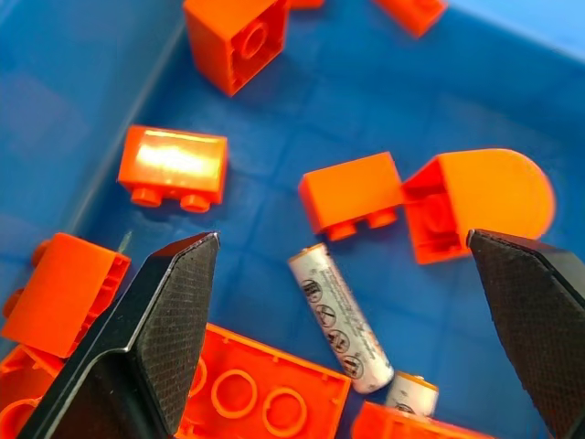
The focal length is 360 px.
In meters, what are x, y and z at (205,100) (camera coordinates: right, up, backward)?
(-0.034, 0.048, -0.145)

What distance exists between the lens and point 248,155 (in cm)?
14.2

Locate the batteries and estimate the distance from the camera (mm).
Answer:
[341, 316], 120 mm

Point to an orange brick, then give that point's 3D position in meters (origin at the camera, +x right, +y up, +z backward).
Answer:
[257, 393], at (-0.009, -0.053, -0.108)

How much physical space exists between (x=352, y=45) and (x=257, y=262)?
0.342 feet

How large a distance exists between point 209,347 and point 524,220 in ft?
0.348

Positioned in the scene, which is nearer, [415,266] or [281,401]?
[281,401]

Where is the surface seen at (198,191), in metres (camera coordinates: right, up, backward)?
(-0.030, 0.009, -0.119)

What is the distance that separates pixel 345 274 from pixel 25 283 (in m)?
0.105

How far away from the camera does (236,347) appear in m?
0.113

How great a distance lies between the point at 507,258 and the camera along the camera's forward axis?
0.266 ft

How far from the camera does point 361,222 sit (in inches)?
5.49

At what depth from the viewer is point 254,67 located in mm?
147

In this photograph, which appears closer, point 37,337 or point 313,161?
point 37,337

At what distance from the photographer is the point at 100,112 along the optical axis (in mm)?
118

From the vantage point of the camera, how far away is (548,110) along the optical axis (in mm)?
158

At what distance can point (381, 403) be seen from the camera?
12.2 cm

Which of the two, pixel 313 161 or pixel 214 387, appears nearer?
pixel 214 387
